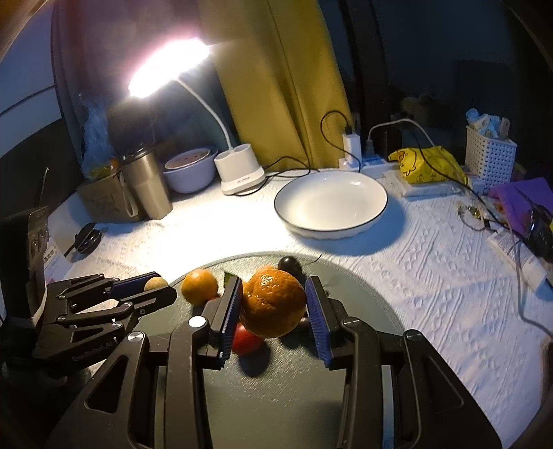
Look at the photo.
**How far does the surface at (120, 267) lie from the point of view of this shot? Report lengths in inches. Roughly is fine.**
12

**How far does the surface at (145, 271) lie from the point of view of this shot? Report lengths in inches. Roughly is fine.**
12

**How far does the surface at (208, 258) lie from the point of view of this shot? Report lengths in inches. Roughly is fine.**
12

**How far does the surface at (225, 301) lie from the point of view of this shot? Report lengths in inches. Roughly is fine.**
4

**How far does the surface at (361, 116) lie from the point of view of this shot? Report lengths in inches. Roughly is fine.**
17

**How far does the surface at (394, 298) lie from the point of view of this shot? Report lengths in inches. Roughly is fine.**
7

